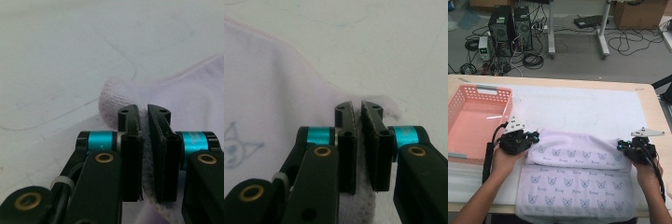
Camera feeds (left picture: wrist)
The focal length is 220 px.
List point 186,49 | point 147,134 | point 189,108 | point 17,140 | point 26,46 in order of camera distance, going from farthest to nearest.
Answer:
point 186,49 > point 26,46 > point 189,108 > point 17,140 > point 147,134

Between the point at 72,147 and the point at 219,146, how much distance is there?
10.5 centimetres

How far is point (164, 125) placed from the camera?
9.0 centimetres

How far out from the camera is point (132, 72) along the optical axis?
8.82 inches

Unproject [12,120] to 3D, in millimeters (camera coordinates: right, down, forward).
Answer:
(-75, 6, 168)

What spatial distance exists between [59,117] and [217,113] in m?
0.136

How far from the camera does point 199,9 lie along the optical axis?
35.7cm

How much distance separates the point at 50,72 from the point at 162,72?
11.4 centimetres

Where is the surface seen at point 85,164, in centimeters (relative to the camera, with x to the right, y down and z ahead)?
(-0.8, 1.6, 6.9)

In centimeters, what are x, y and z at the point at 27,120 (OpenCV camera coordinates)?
(-6.5, 0.6, 17.0)

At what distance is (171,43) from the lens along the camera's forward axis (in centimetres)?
27.2

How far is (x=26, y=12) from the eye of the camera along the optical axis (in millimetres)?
276

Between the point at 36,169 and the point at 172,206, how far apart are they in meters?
0.094

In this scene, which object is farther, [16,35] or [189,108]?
[16,35]

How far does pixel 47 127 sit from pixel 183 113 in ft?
0.363

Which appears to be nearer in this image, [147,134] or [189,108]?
[147,134]

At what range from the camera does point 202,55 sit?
0.864ft

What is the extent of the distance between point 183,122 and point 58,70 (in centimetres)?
12.4

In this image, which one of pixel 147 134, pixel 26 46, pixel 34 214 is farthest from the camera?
pixel 26 46

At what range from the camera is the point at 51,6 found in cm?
29.4

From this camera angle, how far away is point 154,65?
0.777 feet

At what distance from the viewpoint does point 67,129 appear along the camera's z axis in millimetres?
169

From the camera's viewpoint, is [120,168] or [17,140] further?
[17,140]
